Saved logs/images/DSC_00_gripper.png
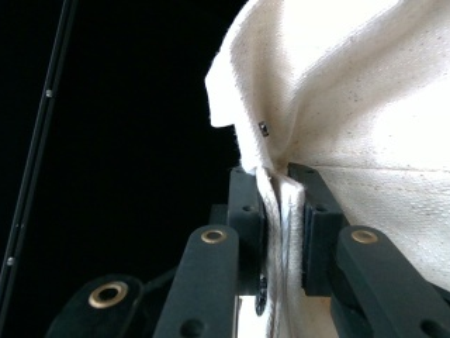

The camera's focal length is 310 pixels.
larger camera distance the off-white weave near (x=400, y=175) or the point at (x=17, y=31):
the point at (x=17, y=31)
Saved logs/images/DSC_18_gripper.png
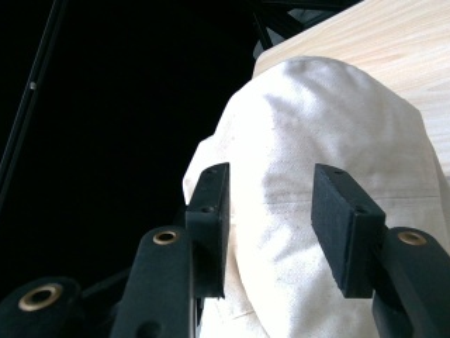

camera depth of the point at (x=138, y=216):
107.4 centimeters
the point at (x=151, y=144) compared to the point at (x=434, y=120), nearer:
the point at (x=434, y=120)
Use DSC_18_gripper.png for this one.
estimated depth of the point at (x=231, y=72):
128.1 centimeters
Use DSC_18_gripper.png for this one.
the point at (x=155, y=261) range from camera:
6.5 centimeters
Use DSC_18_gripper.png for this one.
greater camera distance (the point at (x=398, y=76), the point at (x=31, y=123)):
the point at (x=31, y=123)
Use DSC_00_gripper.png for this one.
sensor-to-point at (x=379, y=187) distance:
16.6 centimeters
